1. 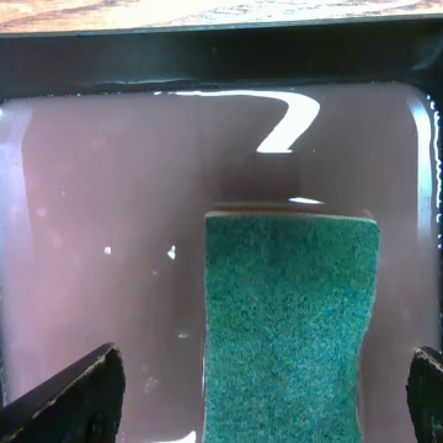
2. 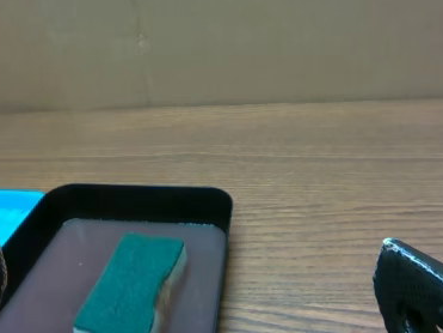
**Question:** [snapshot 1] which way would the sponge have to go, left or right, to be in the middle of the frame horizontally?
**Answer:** Left.

